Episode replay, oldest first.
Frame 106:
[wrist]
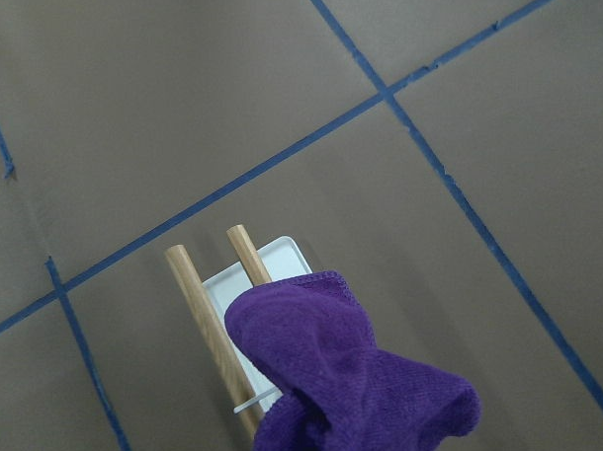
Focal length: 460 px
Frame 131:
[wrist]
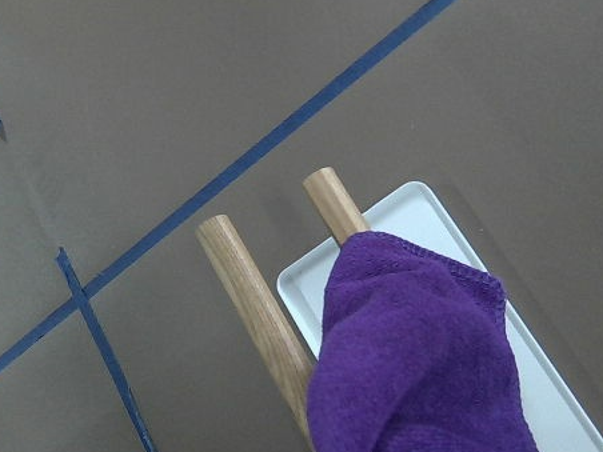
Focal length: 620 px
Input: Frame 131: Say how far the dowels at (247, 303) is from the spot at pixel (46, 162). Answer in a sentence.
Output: It comes to 29.8 centimetres.
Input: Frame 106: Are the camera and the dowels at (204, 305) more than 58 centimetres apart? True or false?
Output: false
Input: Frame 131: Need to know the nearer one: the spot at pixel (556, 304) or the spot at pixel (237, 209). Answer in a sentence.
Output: It looks like the spot at pixel (556, 304) is nearer.
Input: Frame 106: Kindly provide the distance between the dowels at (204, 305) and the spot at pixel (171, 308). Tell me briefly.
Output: Close to 16.0 centimetres.
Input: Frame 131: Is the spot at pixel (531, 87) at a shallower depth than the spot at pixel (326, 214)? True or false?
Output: false
